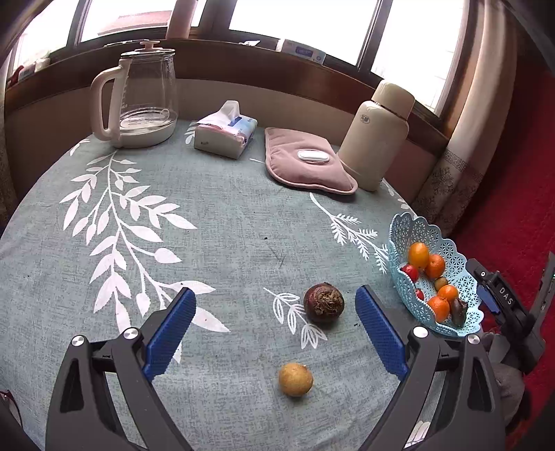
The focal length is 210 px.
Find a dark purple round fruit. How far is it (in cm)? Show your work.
Pixel: (323, 303)
Edges: (310, 321), (335, 286)
Apparent size = √((335 - 310)² + (321 - 286)²) = 43 px
Actual size ≈ 4.1 cm
Distance from the camera = focal length × actual size / apparent size = 210 × 4.1 / 43 = 20.0 cm
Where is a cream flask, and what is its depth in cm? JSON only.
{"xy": [376, 135], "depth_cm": 36.8}
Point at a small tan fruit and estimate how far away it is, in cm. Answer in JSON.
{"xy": [295, 379], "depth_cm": 12.7}
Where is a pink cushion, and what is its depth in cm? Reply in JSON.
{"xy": [305, 162], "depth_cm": 37.1}
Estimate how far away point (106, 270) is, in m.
0.158
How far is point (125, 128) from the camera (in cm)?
28.9
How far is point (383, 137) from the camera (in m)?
0.365
